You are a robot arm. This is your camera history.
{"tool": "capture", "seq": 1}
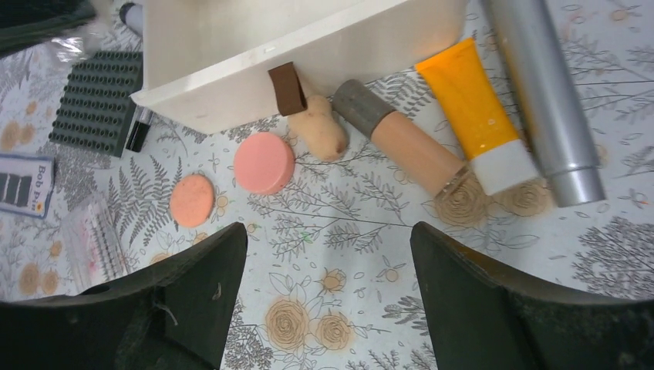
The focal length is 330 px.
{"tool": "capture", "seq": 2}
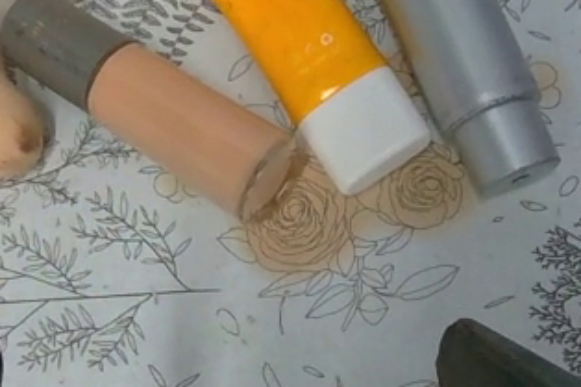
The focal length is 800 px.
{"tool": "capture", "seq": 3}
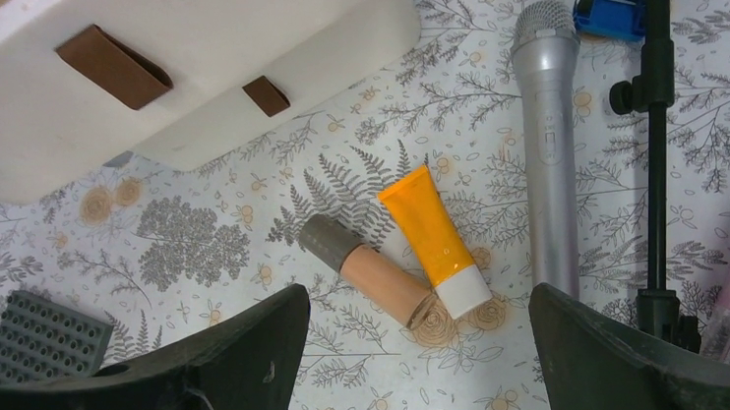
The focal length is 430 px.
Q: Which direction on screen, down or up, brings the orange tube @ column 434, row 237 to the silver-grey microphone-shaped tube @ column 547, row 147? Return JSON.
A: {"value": "up"}
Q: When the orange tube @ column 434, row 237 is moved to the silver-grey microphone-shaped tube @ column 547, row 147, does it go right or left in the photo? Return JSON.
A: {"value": "right"}
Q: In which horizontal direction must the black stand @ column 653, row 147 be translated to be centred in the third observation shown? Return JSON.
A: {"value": "left"}
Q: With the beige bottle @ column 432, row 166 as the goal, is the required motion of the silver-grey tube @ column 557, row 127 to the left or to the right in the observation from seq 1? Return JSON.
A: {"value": "left"}
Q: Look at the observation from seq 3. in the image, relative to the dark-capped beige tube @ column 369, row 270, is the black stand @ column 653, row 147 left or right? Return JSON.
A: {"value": "right"}
